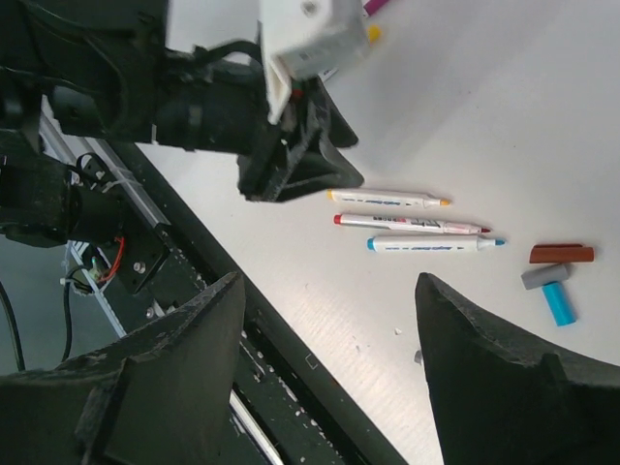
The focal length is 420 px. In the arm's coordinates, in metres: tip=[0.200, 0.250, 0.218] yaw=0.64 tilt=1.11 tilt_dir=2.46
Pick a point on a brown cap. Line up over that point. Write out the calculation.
Brown cap: at (546, 252)
Going straight down, the gripper lands at: (451, 291)
Error right in the picture ≈ 0.072 m
Error up in the picture ≈ 0.028 m
Picture right, in the arm's axes = (cos(yaw), sin(yaw)) = (cos(0.64), sin(0.64)) = (0.802, 0.597)
Picture up, in the arm's axes = (-sin(yaw), cos(yaw)) = (-0.597, 0.802)
Move = error right × picture right + error up × picture up = 0.072 × (0.802, 0.597) + 0.028 × (-0.597, 0.802) = (0.041, 0.065) m
Target = tip + move = (0.200, 0.250) + (0.041, 0.065) = (0.241, 0.315) m
Distance to move = √(0.041² + 0.065²) = 0.077 m
Lined up before moving (within 0.02 m)? 0.077 ≥ 0.02, so no
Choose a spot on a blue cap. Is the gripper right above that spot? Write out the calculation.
Blue cap: at (552, 290)
Going straight down, the gripper lands at: (451, 291)
Error right in the picture ≈ 0.074 m
Error up in the picture ≈ 0.000 m
Picture right, in the arm's axes = (cos(yaw), sin(yaw)) = (cos(0.64), sin(0.64)) = (0.802, 0.597)
Picture up, in the arm's axes = (-sin(yaw), cos(yaw)) = (-0.597, 0.802)
Move = error right × picture right + error up × picture up = 0.074 × (0.802, 0.597) + 0.000 × (-0.597, 0.802) = (0.059, 0.044) m
Target = tip + move = (0.200, 0.250) + (0.059, 0.044) = (0.259, 0.294) m
Distance to move = √(0.059² + 0.044²) = 0.074 m
Lined up (within 0.02 m)? 0.074 ≥ 0.02, so no
